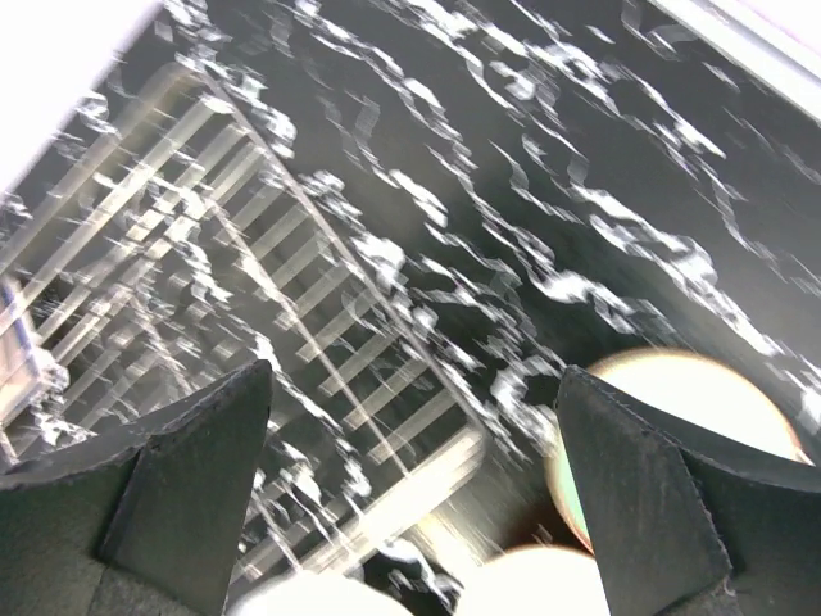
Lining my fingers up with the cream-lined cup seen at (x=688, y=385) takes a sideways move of 0.148 m to the right.
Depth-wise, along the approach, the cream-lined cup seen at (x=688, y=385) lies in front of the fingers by 0.061 m.
